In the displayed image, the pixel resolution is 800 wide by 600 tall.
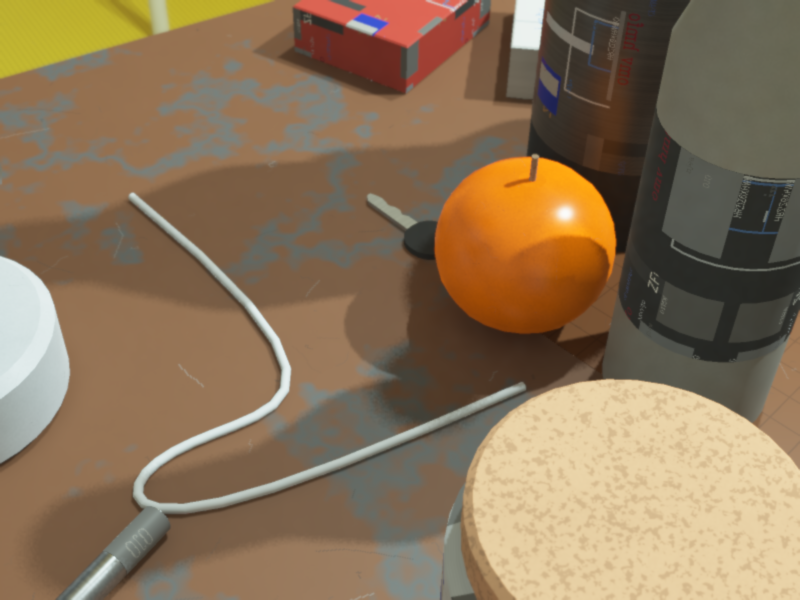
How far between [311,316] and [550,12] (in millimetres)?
147

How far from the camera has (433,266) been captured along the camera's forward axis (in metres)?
0.455

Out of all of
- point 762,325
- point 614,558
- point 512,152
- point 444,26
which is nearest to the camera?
point 614,558

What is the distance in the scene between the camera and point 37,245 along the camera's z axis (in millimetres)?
460

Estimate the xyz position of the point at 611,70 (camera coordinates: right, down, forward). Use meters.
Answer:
(0.077, -0.084, 0.407)

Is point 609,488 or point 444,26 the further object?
point 444,26

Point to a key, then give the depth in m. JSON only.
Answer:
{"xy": [413, 229], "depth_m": 0.467}

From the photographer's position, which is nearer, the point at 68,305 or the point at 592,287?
the point at 592,287

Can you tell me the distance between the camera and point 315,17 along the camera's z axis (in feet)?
1.805

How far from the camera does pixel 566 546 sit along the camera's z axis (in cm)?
23.7

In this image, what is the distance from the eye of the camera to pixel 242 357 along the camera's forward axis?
0.416m

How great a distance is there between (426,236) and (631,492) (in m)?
0.231

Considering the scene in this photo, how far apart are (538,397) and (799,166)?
4.19 inches

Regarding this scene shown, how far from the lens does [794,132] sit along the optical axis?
0.986 ft

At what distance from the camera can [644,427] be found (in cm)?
26.1

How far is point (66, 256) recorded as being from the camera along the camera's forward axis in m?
0.456

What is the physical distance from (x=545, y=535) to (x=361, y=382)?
176 mm

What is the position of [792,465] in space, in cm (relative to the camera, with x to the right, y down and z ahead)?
(9.0, 3.8, 25.4)
